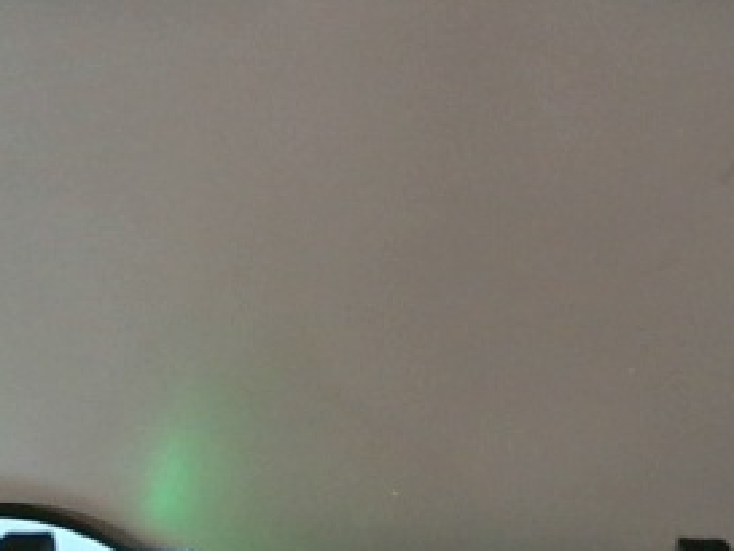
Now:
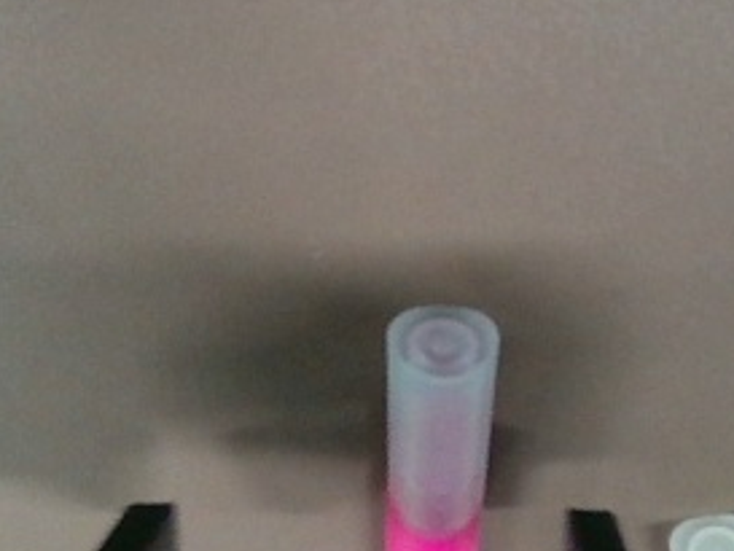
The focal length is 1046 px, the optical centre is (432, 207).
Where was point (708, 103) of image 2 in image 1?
out of view
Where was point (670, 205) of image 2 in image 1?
out of view
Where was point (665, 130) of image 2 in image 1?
out of view
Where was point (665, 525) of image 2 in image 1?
out of view
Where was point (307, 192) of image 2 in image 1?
out of view
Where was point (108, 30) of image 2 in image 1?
out of view
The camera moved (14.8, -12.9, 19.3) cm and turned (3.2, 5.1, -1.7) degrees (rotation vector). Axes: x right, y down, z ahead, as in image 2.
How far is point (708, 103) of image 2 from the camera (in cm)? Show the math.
In image 1: out of view, so can't triangulate
Depth ≈ 12.9 cm
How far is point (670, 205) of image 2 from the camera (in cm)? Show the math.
In image 1: out of view, so can't triangulate
Depth ≈ 13.9 cm
